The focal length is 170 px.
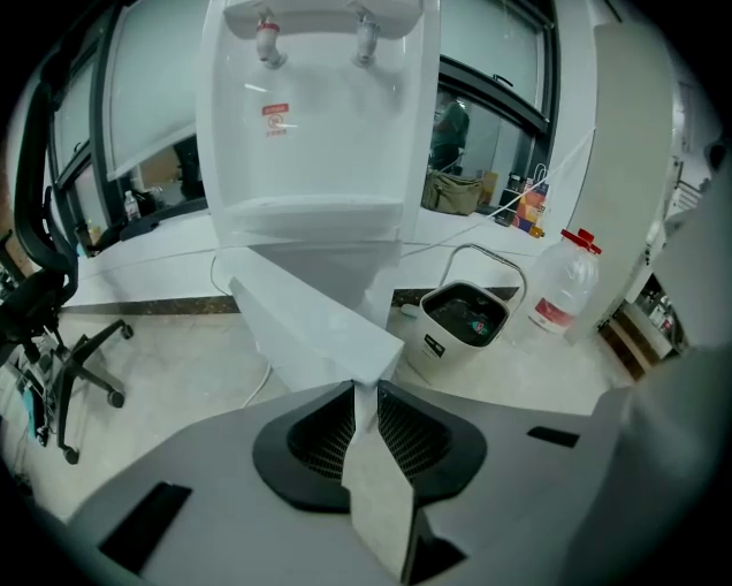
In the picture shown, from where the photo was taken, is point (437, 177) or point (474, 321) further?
point (437, 177)

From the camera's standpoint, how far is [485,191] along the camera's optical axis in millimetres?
979

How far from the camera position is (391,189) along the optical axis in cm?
22.6

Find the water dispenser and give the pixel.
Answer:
(320, 126)

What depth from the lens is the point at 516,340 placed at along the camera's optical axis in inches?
22.90

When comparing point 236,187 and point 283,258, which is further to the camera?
point 283,258

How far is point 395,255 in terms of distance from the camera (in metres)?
0.317

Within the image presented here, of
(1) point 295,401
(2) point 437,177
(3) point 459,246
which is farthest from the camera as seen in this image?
(2) point 437,177

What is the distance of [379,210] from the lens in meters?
0.206

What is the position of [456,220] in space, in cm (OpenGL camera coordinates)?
(35.4, 28.5, -60.5)

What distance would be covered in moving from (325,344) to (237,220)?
0.661 feet

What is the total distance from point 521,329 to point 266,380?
940mm

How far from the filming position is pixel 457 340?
1.098 feet

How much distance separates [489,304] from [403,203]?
45.9 cm

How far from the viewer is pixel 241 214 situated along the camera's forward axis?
0.577 ft

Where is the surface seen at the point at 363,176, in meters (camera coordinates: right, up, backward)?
(-0.004, 0.163, -0.216)

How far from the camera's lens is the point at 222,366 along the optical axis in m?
0.440

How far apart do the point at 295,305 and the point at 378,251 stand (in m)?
0.211
